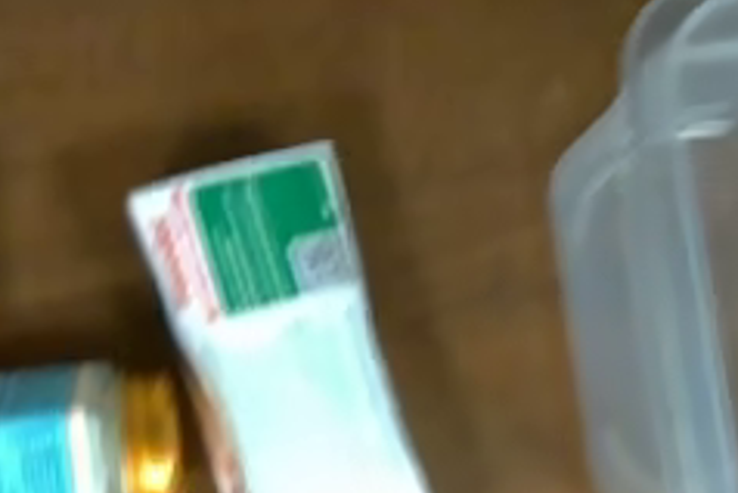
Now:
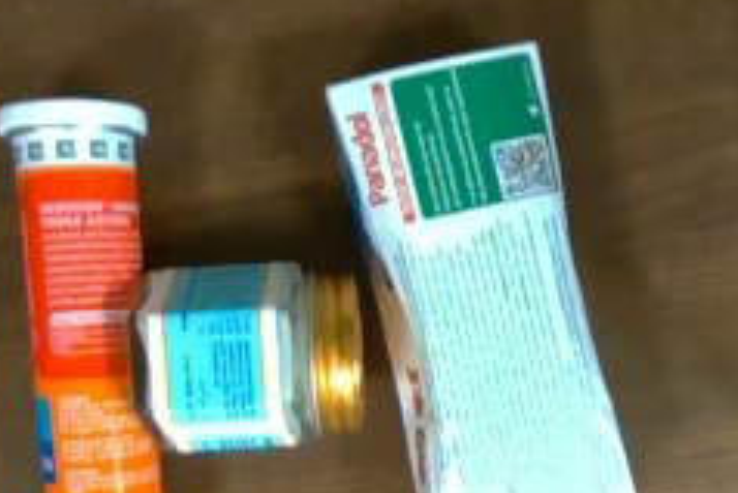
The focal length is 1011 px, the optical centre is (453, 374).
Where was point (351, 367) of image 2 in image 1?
[164, 462]
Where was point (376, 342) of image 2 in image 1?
[193, 436]
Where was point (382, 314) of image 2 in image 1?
[197, 408]
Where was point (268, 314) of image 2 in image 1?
[77, 417]
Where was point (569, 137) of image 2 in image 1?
[368, 231]
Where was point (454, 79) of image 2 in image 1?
[249, 183]
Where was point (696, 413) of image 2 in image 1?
[509, 482]
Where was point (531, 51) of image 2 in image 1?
[324, 152]
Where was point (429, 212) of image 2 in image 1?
[231, 310]
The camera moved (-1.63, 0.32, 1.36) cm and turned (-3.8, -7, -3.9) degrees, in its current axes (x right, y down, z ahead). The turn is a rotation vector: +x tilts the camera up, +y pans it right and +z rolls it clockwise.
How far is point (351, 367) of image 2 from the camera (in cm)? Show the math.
Match in image 1: (164, 462)
Lens distortion: small
Corrected for the turn = (164, 462) rotated by (3.8, 7, 3.9) degrees = (291, 378)
Disparity in x = 291 − 351 = -60 px
Pixels from centre = 291 − 453 = -162 px
Depth = (focal length × move right − pixels from centre × move ahead) ÷ disparity = (1011 × (-1.63) − (-162) × 1.36) ÷ (-60) = (-1647.93 − (-220.32)) ÷ (-60) = -1427.61 ÷ (-60) = 23.8 cm
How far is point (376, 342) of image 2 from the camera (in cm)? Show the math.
Match in image 1: (193, 436)
Lens distortion: small
Corrected for the turn = (193, 436) rotated by (3.8, 7, 3.9) degrees = (320, 355)
Disparity in x = 320 − 376 = -56 px
Pixels from centre = 320 − 453 = -133 px
Depth = (focal length × move right − pixels from centre × move ahead) ÷ disparity = (1011 × (-1.63) − (-133) × 1.36) ÷ (-56) = (-1647.93 − (-180.88)) ÷ (-56) = -1467.05 ÷ (-56) = 26.2 cm
